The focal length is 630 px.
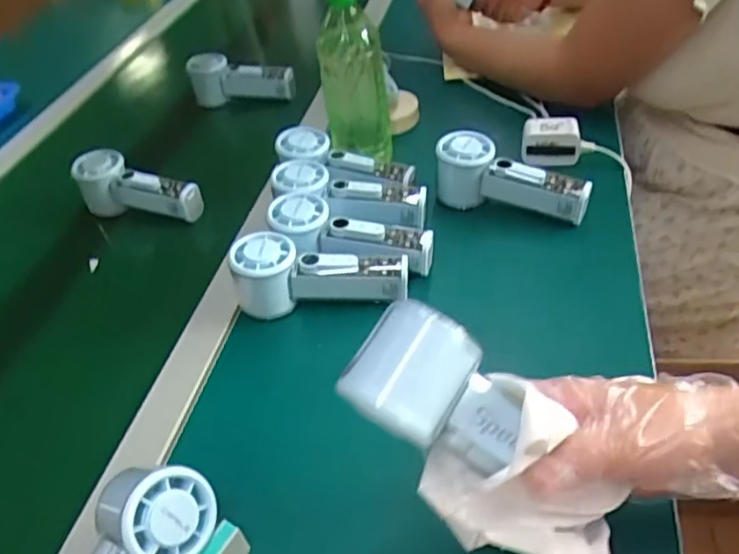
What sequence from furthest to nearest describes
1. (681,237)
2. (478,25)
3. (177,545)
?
(478,25)
(681,237)
(177,545)

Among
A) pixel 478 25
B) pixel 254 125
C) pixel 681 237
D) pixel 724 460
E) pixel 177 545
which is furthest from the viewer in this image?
pixel 254 125

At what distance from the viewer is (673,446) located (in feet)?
1.01

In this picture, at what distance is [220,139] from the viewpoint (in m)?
1.00

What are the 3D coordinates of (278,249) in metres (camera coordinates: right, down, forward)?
(-0.077, -0.023, 0.538)

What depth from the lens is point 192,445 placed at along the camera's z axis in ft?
1.90

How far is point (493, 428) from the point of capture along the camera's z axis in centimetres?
32.5

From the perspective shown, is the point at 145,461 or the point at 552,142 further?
the point at 552,142

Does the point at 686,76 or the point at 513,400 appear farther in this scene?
the point at 686,76

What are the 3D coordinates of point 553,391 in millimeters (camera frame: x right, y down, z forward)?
(100, 62, 342)

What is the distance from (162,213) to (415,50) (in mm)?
429

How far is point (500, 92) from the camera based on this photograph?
78.2cm

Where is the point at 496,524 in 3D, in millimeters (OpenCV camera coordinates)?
(64, 125, 318)

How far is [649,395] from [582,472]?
0.204 feet

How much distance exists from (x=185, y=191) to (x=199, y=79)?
301mm

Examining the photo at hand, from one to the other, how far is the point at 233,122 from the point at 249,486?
59.4cm

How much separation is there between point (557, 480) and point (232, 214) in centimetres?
92.5

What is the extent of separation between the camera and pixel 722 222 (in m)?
0.78

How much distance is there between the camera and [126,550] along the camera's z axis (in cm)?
36.0

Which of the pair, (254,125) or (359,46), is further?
(254,125)

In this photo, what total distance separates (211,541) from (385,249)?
276mm

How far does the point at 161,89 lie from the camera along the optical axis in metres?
0.94

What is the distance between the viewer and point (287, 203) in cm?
57.8
